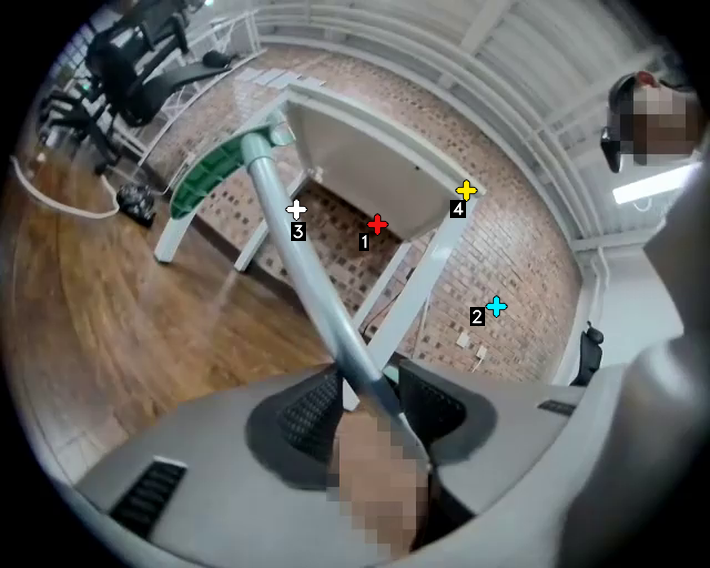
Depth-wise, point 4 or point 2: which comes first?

point 4

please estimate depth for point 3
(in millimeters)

around 898mm

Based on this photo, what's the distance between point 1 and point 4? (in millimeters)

around 588mm

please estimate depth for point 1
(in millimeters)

around 960mm

